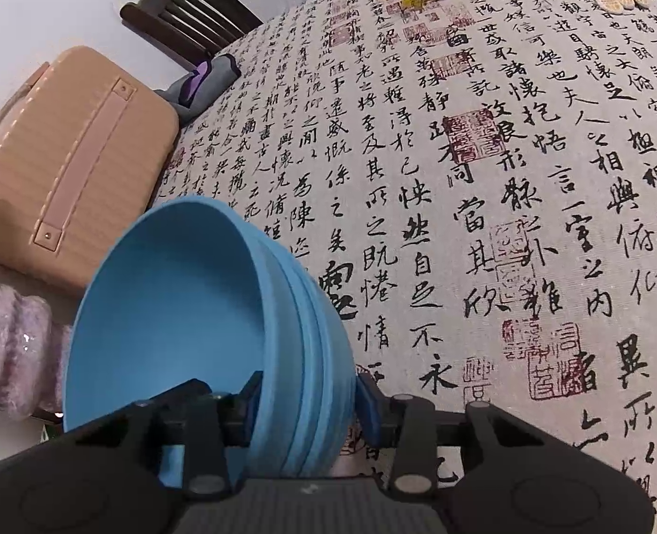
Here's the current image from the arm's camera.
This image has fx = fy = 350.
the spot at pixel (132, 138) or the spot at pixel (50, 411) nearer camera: The spot at pixel (50, 411)
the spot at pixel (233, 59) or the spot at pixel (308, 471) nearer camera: The spot at pixel (308, 471)
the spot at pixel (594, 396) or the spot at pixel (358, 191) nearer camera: The spot at pixel (594, 396)
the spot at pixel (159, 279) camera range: 16.6 cm
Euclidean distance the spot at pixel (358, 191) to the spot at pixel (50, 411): 38.4 cm
